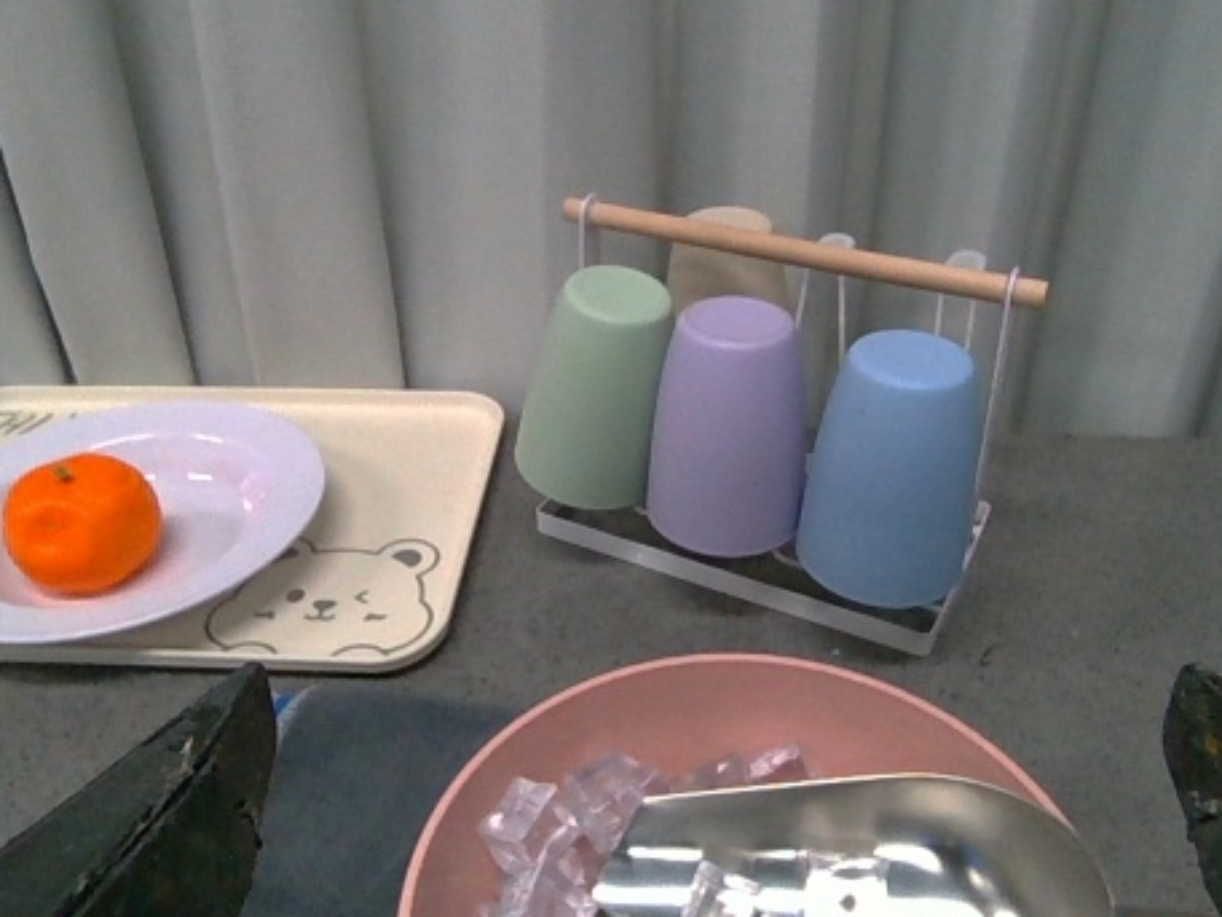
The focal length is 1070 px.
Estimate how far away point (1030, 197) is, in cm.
63.5
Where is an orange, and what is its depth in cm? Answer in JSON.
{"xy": [81, 518], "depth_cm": 53.1}
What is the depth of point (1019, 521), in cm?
62.5
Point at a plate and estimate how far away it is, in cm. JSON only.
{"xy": [237, 473], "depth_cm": 65.1}
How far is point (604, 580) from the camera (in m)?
0.572
